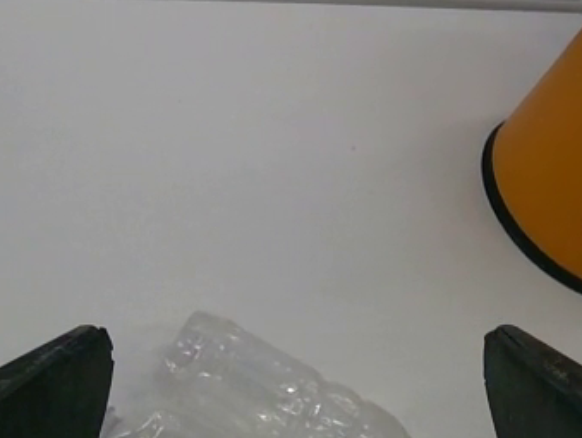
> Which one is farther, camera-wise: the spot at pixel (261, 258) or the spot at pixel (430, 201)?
Looking at the spot at pixel (261, 258) and the spot at pixel (430, 201), the one further back is the spot at pixel (430, 201).
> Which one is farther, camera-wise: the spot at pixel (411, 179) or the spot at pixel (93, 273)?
Looking at the spot at pixel (411, 179) and the spot at pixel (93, 273), the one further back is the spot at pixel (411, 179).
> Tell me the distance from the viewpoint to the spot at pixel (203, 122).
The spot at pixel (203, 122) has a depth from the camera of 22.4 inches.
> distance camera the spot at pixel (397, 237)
The depth of the spot at pixel (397, 237) is 22.1 inches.
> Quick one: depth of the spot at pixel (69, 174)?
The picture puts the spot at pixel (69, 174) at a depth of 19.8 inches.
